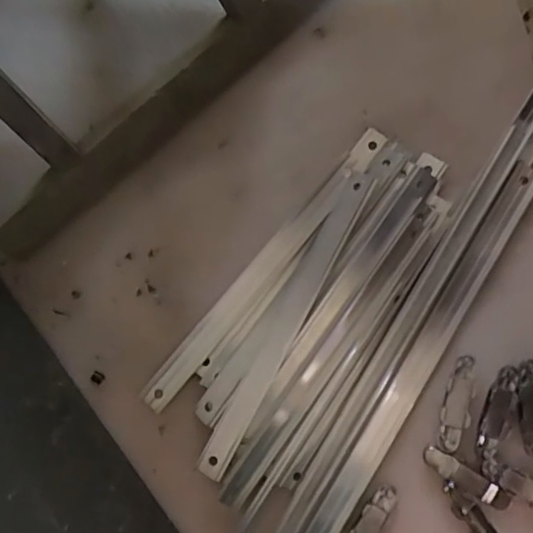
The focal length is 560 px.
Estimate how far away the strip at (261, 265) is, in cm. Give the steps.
Endpoints: (383, 134), (151, 407)
Real span ≈ 24.4 cm
Apparent span = √((383 - 151)² + (407 - 134)²) = 358 px
Distance from the camera = focal length · real span / apparent span = 560 · 24.4 / 358 = 38.2 cm
